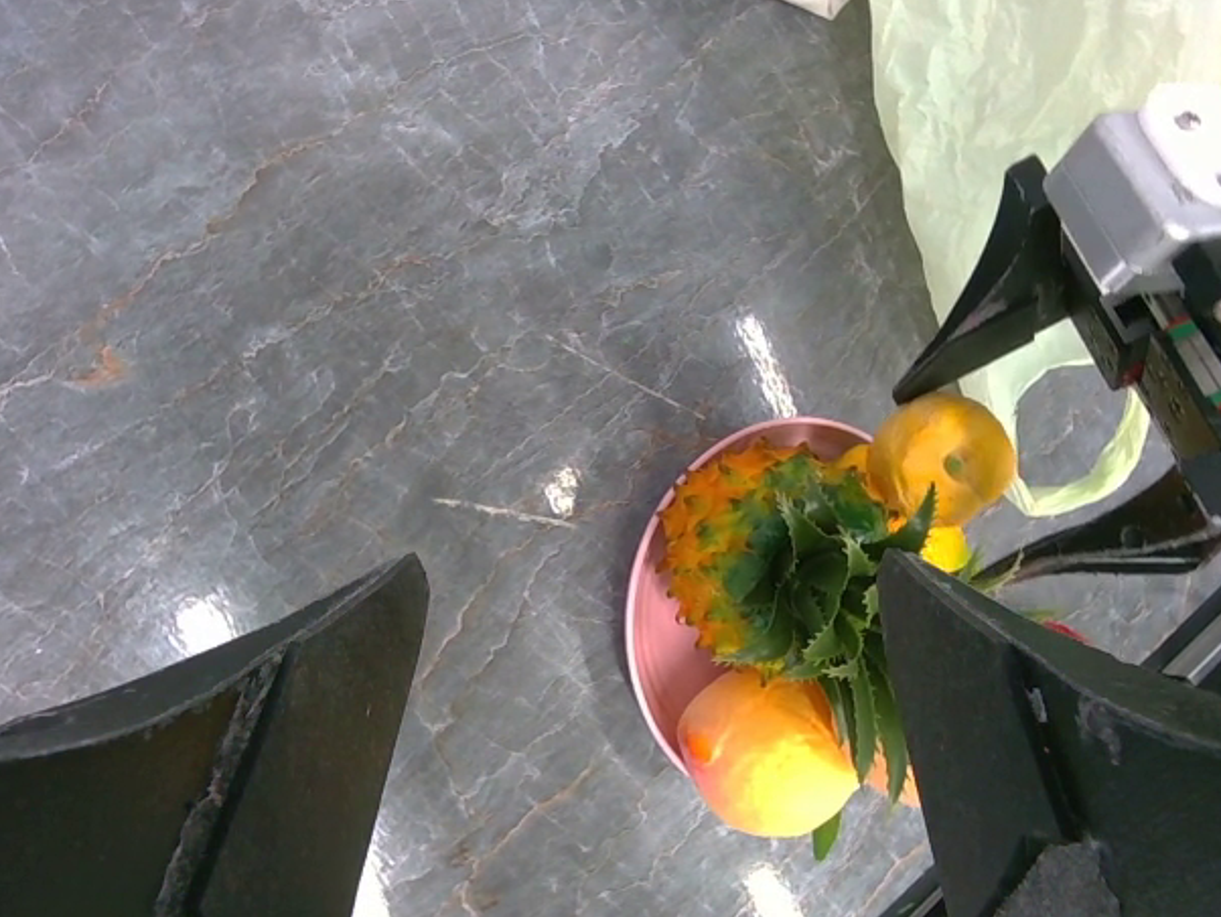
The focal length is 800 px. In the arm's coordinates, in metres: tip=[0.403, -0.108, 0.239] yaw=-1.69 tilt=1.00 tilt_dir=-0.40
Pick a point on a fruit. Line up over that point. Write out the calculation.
Fruit: at (942, 441)
Where the gripper would land: (458, 544)
Offset right in the image: about 0.181 m
Offset up in the image: about 0.042 m
Image right, in the arm's axes = (cos(yaw), sin(yaw)) = (cos(-1.69), sin(-1.69)) = (-0.119, -0.993)
Image up, in the arm's axes = (-sin(yaw), cos(yaw)) = (0.993, -0.119)
Move = offset right * image right + offset up * image up = 0.181 * (-0.119, -0.993) + 0.042 * (0.993, -0.119) = (0.020, -0.185) m
New position = tip + move = (0.403, -0.108) + (0.020, -0.185) = (0.423, -0.293) m
Length of the move = sqrt(0.020^2 + (-0.185)^2) = 0.186 m
Lined up before moving (within 0.02 m)? 0.186 >= 0.02, so no
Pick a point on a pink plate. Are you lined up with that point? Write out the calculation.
Pink plate: at (672, 672)
Where the gripper would land: (458, 544)
Offset right in the image: about 0.102 m
Offset up in the image: about -0.064 m
Image right, in the arm's axes = (cos(yaw), sin(yaw)) = (cos(-1.69), sin(-1.69)) = (-0.119, -0.993)
Image up, in the arm's axes = (-sin(yaw), cos(yaw)) = (0.993, -0.119)
Move = offset right * image right + offset up * image up = 0.102 * (-0.119, -0.993) + (-0.064) * (0.993, -0.119) = (-0.076, -0.094) m
New position = tip + move = (0.403, -0.108) + (-0.076, -0.094) = (0.327, -0.202) m
Length of the move = sqrt((-0.076)^2 + (-0.094)^2) = 0.121 m
Lined up (within 0.02 m)? 0.121 >= 0.02, so no
